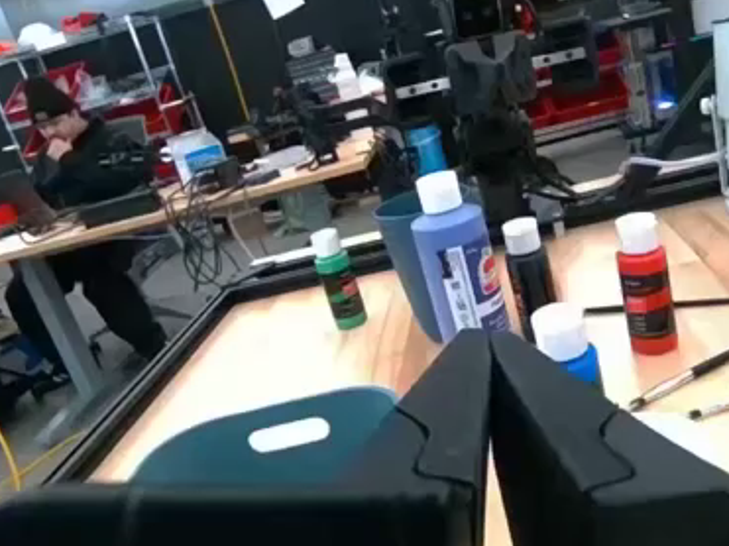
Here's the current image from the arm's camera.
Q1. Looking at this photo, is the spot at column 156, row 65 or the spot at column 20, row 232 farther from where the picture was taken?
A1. The spot at column 156, row 65.

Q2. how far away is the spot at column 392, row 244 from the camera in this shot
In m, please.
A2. 0.53 m.

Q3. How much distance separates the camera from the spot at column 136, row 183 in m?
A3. 2.65 m.

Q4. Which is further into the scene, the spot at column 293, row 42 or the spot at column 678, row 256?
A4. The spot at column 293, row 42.

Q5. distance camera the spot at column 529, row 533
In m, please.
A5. 0.08 m.

